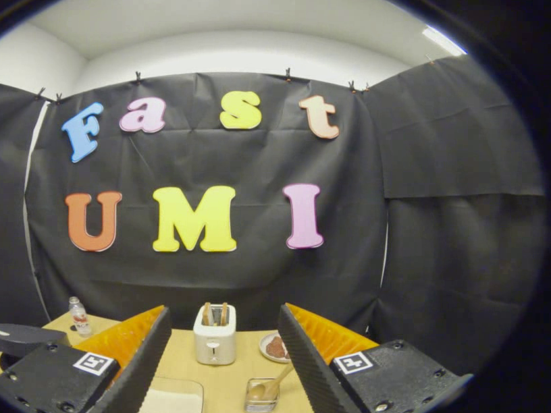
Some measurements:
For the small dish at <273, 347> versus pixel <283, 93>, the deeper object is pixel <283, 93>.
Along the camera's viewing axis, pixel <247, 238> is eighty-six centimetres out.
Depth comparison of pixel <253, 273> and pixel <336, 175>: the farther is pixel <336, 175>.
The camera depth at pixel <138, 182> is seventy-eight centimetres.
In camera coordinates, pixel <125, 272> has a depth of seventy-one centimetres.
